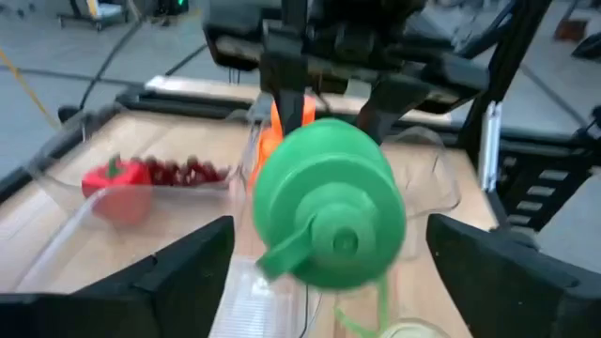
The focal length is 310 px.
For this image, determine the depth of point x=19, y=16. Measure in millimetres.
4057 millimeters.

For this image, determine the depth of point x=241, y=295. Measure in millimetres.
351 millimeters.

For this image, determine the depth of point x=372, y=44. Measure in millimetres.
177 millimeters.

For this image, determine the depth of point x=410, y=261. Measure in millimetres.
395 millimeters.

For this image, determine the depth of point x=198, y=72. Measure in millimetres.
2960 millimeters.

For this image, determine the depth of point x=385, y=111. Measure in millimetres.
192 millimeters.

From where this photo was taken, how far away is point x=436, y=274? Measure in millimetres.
382 millimeters.

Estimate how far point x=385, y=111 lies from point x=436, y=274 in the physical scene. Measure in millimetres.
279 millimeters.

